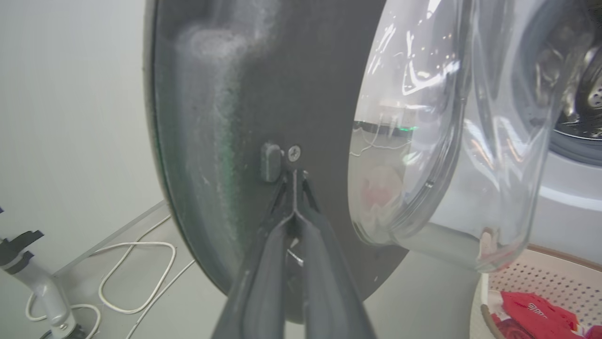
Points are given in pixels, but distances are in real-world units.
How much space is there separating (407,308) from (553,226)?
34.3 cm

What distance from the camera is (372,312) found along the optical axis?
0.527 m

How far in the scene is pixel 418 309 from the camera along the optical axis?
1.683 ft

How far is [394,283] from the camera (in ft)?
1.873

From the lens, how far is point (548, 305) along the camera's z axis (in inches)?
17.12

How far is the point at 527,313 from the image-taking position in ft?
1.366

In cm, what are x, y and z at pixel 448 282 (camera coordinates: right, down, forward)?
(36.4, 28.9, 54.6)

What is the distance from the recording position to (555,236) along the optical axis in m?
0.443

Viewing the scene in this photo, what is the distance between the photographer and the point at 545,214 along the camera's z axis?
0.434m

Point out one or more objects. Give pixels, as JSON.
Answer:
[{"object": "washing machine door", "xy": [225, 94]}]

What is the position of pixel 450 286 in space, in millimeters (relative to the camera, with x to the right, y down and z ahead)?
(364, 293, 538)

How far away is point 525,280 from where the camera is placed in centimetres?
45.5
